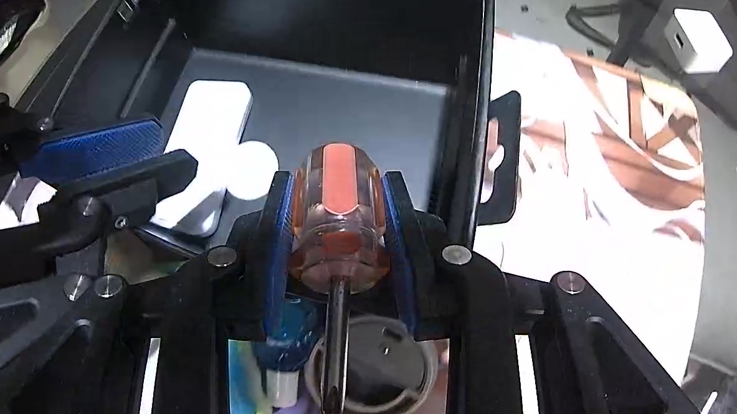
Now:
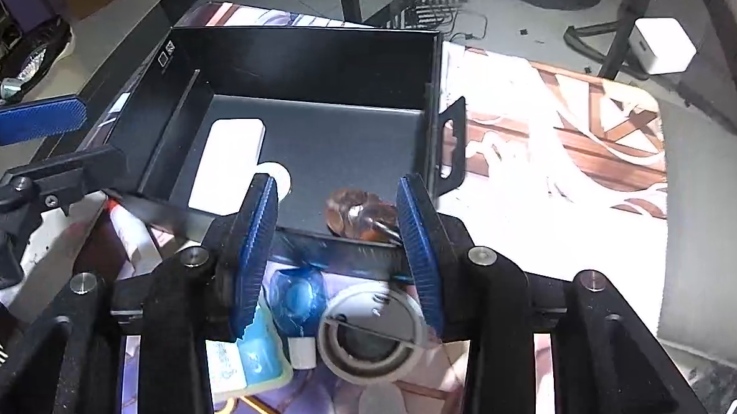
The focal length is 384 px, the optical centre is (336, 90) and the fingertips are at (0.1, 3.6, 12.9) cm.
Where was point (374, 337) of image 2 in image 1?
[376, 378]
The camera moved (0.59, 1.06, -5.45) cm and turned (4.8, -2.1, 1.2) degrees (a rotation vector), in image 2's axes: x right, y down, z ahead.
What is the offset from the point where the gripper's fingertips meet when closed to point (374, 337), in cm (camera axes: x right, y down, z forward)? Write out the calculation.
In image 1: (376, 378)
Lens distortion: too large to triangulate
Depth by eye ~ 15.6 cm
Right of the camera ~ 1.8 cm
Down from the camera ~ 11.8 cm
Offset = (right, down, depth) - fingertips = (1.8, 11.8, 15.6) - (0.1, 3.6, 12.9) = (1.7, 8.2, 2.7) cm
Would closing now pinch that exact spot? no
